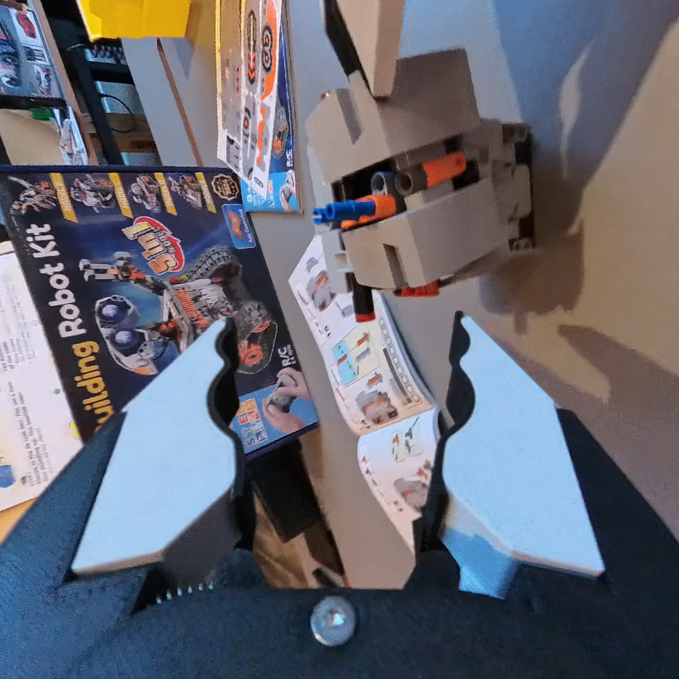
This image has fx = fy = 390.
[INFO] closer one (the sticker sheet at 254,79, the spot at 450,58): The spot at 450,58
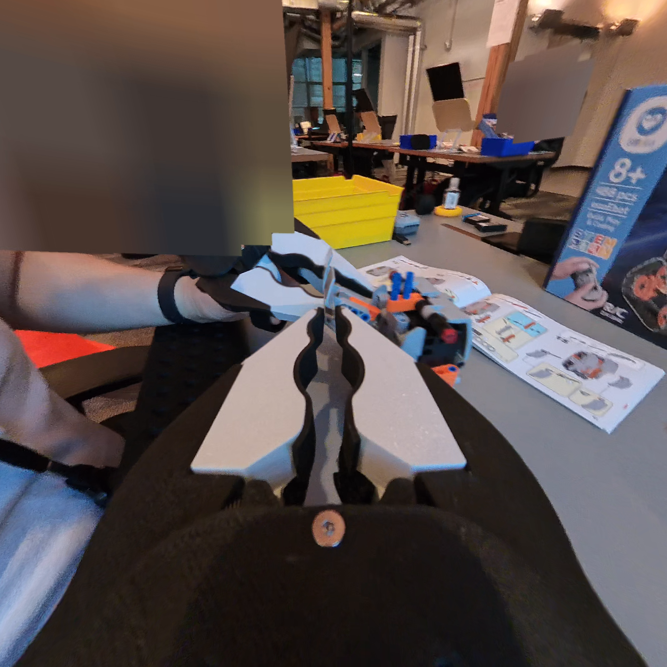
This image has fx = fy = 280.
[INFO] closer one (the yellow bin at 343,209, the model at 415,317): The model
